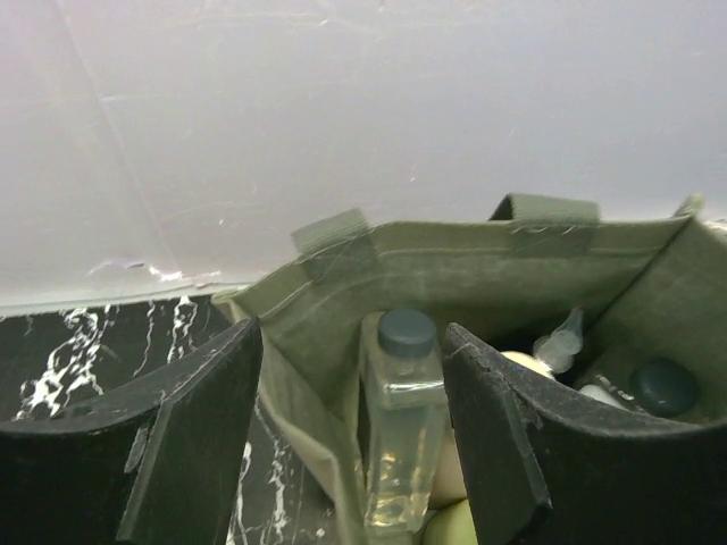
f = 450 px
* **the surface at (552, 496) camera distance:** 7 centimeters.
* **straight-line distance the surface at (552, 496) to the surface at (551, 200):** 18 centimeters.
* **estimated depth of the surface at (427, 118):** 38 centimeters.
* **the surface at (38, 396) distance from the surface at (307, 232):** 38 centimeters.
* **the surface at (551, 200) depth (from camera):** 21 centimeters.
